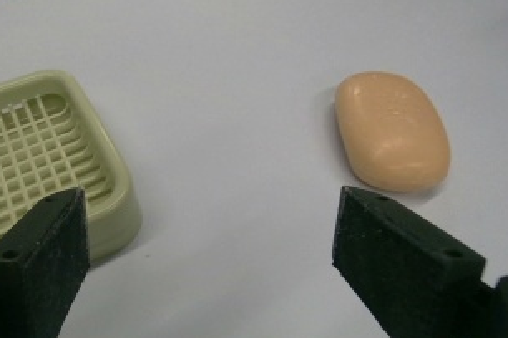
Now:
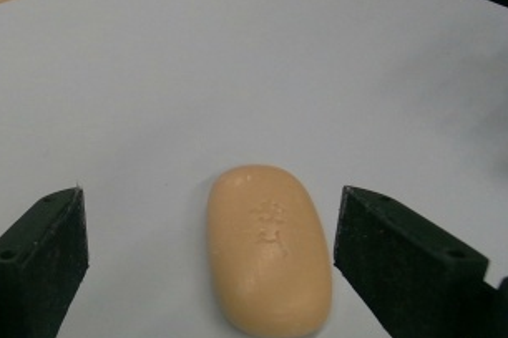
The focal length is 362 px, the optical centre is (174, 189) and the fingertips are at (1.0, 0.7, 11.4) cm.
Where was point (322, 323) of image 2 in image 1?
[442, 180]
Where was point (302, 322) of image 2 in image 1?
[425, 176]
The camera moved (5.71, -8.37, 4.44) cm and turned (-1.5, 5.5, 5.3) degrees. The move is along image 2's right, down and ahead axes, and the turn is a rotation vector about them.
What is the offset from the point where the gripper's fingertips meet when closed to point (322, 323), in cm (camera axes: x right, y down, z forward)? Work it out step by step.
Match in image 1: (442, 180)
Lens distortion: small
Without the rotation = (442, 180) rotated by (1.5, -5.5, -5.3) degrees = (390, 150)
Shift in y = 150 - 323 = -173 px
Pixels from centre = 150 - 189 = -39 px
Depth = (focal length × move down - pixels from centre × move ahead) / shift = (362 × (-8.37) - (-39) × 4.44) / (-173) = (-3029.94 - (-173.16)) / (-173) = -2856.78 / (-173) = 16.5 cm
Right of the camera = (x - centre x) × depth / focal length = (322 - 174) × 16.5 / 362 = 6.7 cm
Down from the camera = (y - centre y) × depth / focal length = (323 - 189) × 16.5 / 362 = 6.1 cm
From the fingertips = (right, down, depth) - fingertips = (6.7, 6.1, 16.5) - (1.0, 0.7, 11.4) = (5.7, 5.4, 5.1) cm
Between the fingers? no
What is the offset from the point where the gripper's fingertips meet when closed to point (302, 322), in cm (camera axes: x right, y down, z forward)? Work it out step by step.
Match in image 1: (425, 176)
Lens distortion: small
Without the rotation = (425, 176) rotated by (1.5, -5.5, -5.3) degrees = (375, 147)
Shift in y = 147 - 322 = -175 px
Pixels from centre = 147 - 189 = -42 px
Depth = (focal length × move down - pixels from centre × move ahead) / shift = (362 × (-8.37) - (-42) × 4.44) / (-175) = (-3029.94 - (-186.48)) / (-175) = -2843.46 / (-175) = 16.2 cm
Right of the camera = (x - centre x) × depth / focal length = (302 - 174) × 16.2 / 362 = 5.7 cm
Down from the camera = (y - centre y) × depth / focal length = (322 - 189) × 16.2 / 362 = 6.0 cm
From the fingertips = (right, down, depth) - fingertips = (5.7, 6.0, 16.2) - (1.0, 0.7, 11.4) = (4.7, 5.3, 4.8) cm
Between the fingers? no
